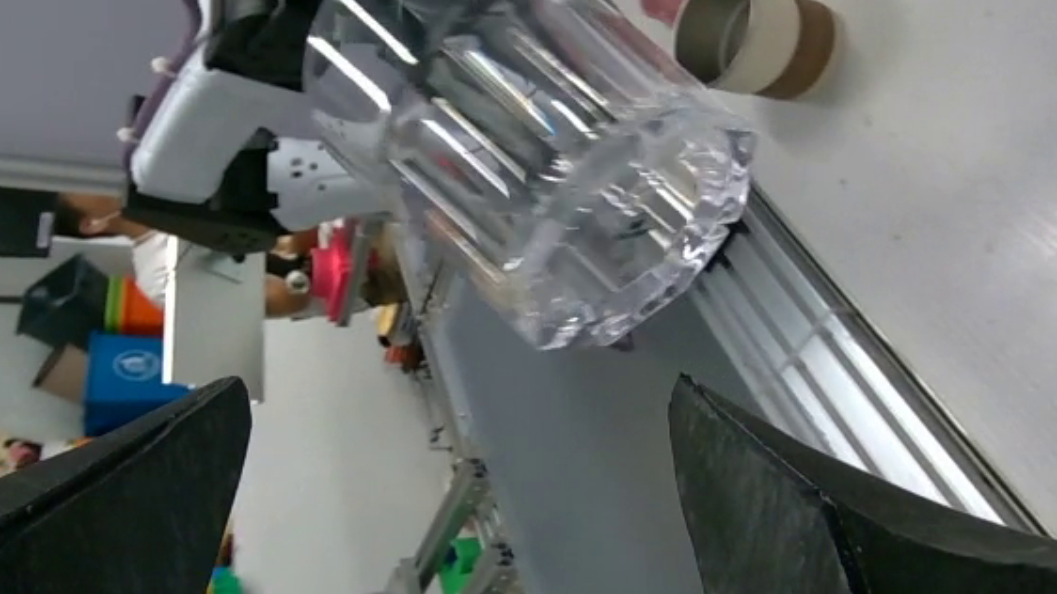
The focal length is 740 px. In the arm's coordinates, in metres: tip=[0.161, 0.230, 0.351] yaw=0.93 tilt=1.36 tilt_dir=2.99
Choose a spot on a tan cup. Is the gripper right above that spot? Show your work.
Tan cup: at (766, 23)
Going straight down, the gripper lands: right of the picture
Gap right in the picture: about -0.168 m
Gap up in the picture: about 0.230 m
Picture right, in the arm's axes = (cos(yaw), sin(yaw)) = (cos(0.93), sin(0.93)) = (0.598, 0.802)
Picture up, in the arm's axes = (-sin(yaw), cos(yaw)) = (-0.802, 0.598)
Move = gap right * picture right + gap up * picture up = -0.168 * (0.598, 0.802) + 0.230 * (-0.802, 0.598) = (-0.285, 0.003) m
New position = tip + move = (0.161, 0.230) + (-0.285, 0.003) = (-0.124, 0.233) m
Distance to move = sqrt((-0.285)^2 + 0.003^2) = 0.285 m
Lined up (within 0.02 m)? 0.285 >= 0.02, so no
